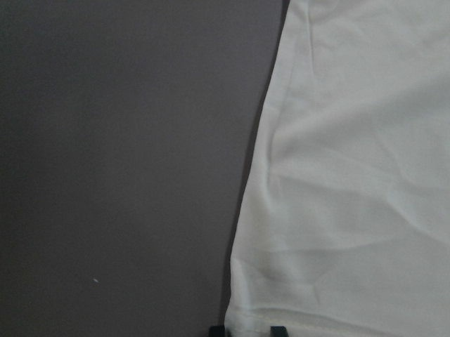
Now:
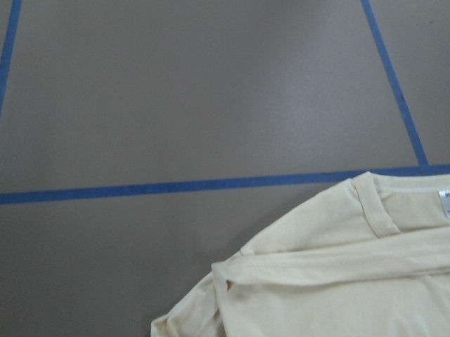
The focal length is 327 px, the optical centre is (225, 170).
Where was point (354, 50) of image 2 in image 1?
out of view
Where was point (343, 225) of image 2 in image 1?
out of view
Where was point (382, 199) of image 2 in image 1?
out of view
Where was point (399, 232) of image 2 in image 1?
out of view
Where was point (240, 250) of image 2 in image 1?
out of view
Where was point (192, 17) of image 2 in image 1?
out of view
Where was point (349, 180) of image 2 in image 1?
out of view
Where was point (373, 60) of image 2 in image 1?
out of view
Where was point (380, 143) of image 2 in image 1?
out of view
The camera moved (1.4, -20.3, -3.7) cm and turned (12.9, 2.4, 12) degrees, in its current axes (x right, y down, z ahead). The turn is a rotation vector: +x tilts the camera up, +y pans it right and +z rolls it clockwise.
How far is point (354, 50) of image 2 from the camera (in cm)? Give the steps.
Same point in image 1: out of view, so can't triangulate
Depth ~ 35.7 cm
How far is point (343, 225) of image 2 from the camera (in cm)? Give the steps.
Same point in image 1: out of view, so can't triangulate
Depth ~ 28.0 cm
